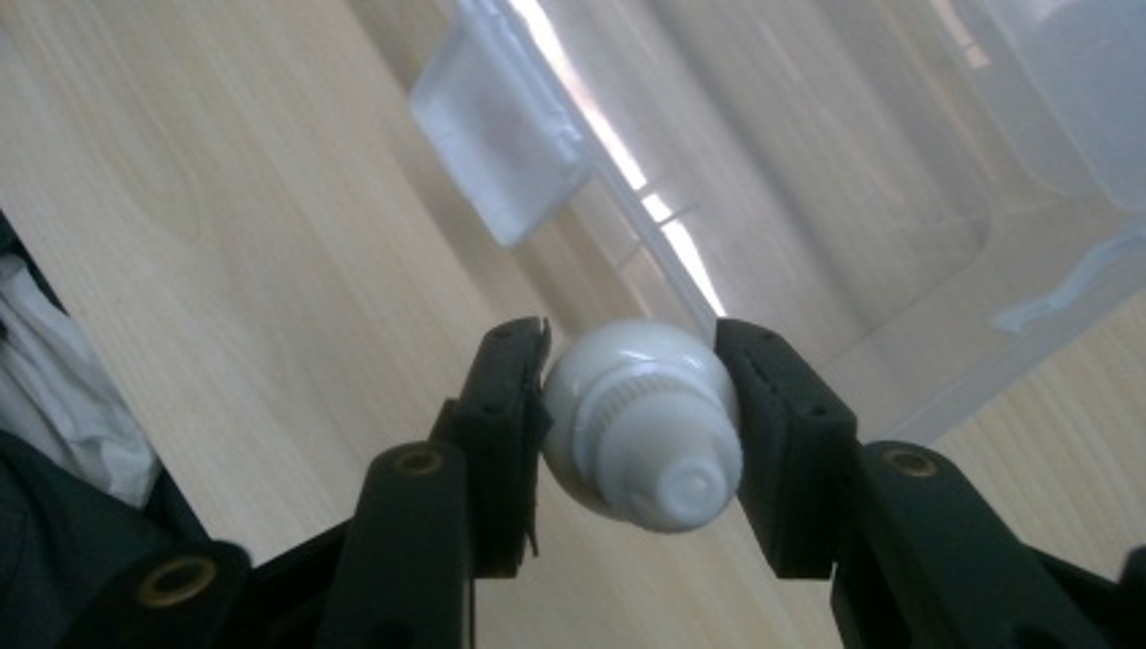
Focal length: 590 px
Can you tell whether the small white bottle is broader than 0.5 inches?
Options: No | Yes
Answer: Yes
